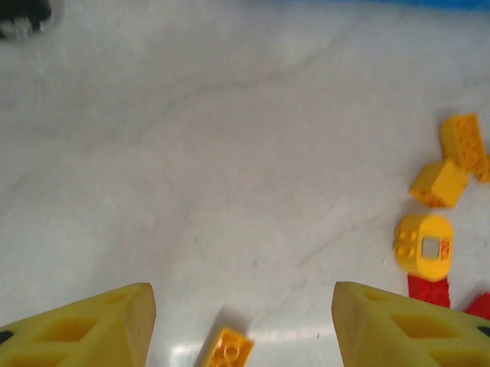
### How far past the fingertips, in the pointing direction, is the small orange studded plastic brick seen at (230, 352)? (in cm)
10.2 cm

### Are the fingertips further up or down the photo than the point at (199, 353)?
up

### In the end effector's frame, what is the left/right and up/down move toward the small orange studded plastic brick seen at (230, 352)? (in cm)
left: 1.0 cm and down: 17.4 cm

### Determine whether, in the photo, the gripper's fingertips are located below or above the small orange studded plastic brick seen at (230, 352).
above

